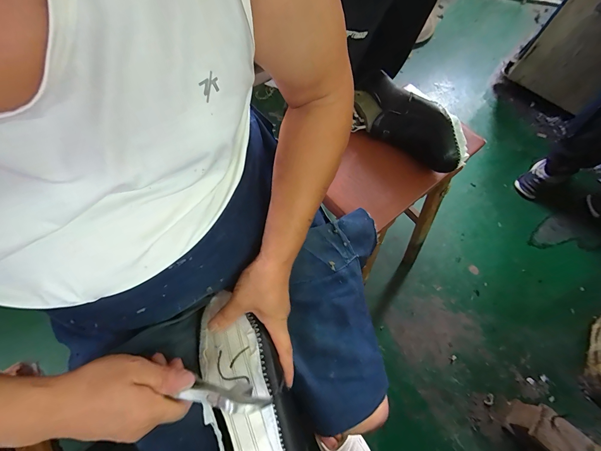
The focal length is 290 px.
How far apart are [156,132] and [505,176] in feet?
4.73

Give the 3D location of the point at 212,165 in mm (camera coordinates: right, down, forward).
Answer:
(-76, -52, 250)

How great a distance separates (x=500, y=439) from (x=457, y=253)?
56.4cm

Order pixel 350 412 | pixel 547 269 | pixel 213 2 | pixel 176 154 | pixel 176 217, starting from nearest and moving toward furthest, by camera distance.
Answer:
pixel 213 2 → pixel 176 154 → pixel 176 217 → pixel 350 412 → pixel 547 269

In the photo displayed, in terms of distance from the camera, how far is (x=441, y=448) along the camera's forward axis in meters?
0.83

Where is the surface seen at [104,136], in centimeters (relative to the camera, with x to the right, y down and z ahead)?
(-12.4, -5.6, 18.2)

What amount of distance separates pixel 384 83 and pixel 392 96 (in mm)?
39

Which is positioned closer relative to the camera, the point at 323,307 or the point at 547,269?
the point at 323,307

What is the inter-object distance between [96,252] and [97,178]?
0.07 meters

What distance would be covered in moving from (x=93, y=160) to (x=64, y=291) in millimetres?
135

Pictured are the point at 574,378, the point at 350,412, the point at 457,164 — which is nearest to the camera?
the point at 350,412

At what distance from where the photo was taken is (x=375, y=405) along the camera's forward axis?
1.333 ft

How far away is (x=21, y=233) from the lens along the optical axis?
0.20 meters

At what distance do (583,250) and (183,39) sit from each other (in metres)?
1.49

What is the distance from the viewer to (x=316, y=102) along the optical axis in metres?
0.33

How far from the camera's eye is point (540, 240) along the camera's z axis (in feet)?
3.60

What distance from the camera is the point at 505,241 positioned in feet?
3.67

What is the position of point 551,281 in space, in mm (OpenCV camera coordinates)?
(912, 202, 1048)

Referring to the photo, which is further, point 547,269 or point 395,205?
point 547,269

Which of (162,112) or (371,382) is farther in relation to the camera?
(371,382)

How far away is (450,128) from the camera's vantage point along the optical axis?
1.700ft

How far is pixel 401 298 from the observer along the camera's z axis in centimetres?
99.3

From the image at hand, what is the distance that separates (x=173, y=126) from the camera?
20.4 cm
